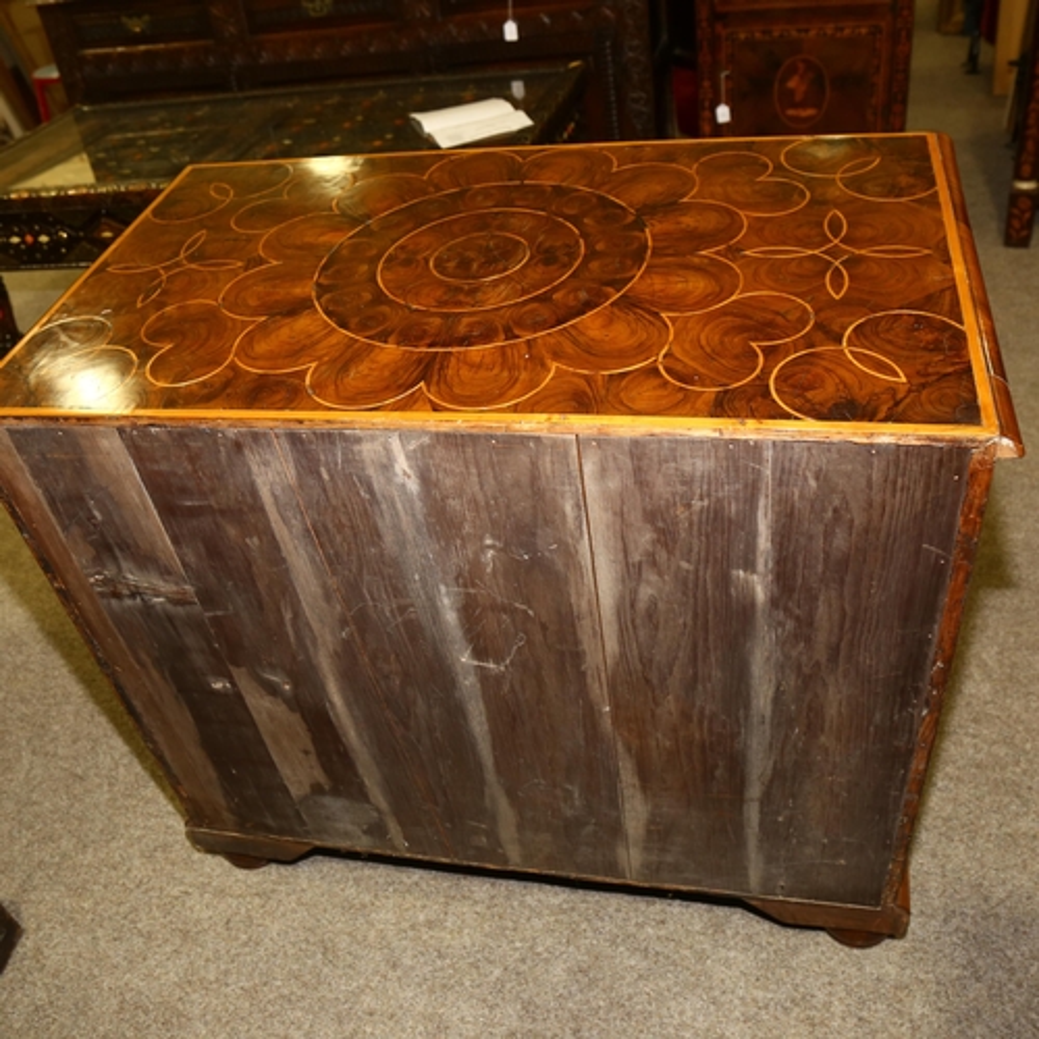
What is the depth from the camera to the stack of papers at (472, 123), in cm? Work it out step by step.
Edge pixels: (419, 132), (525, 113)
Physical size across the line of sight ≈ 21.4 cm
Apparent size = √((525 − 419)² + (132 − 113)²) = 108 px
Focal length ≈ 1040 px
Depth = focal length × physical size ÷ apparent size = 1040 × 21.4 ÷ 108 = 206.1 cm
